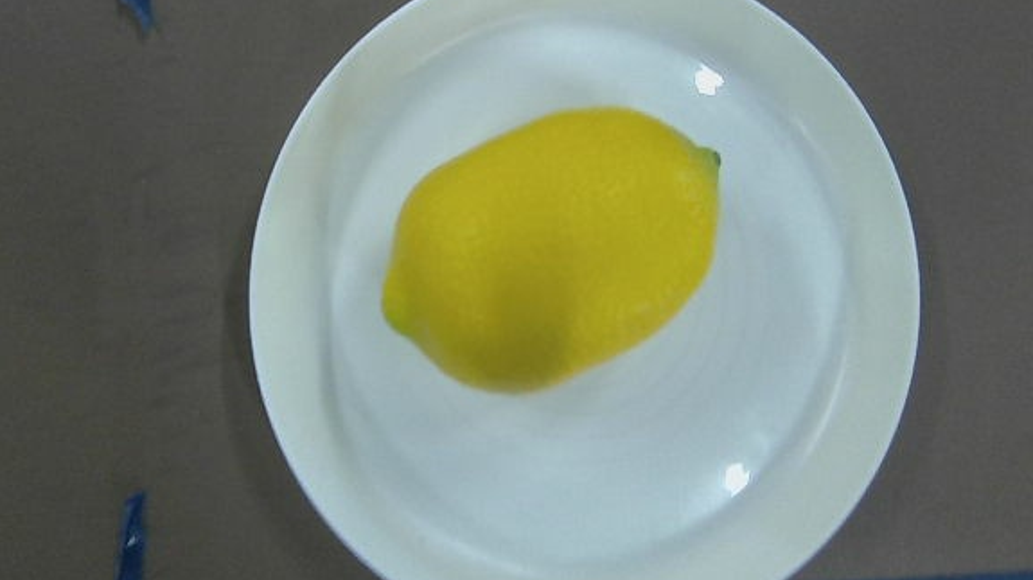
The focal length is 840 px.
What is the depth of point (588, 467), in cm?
23.8
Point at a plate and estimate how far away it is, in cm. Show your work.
Location: (671, 480)
Opposite edges: (250, 282), (917, 282)
Span in the image = 917 - 250 = 667 px
Physical span ≈ 18.9 cm
Depth = focal length * physical span / span in the image = 840 * 18.9 / 667 = 23.8 cm
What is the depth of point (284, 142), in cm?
24.6
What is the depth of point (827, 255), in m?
0.245
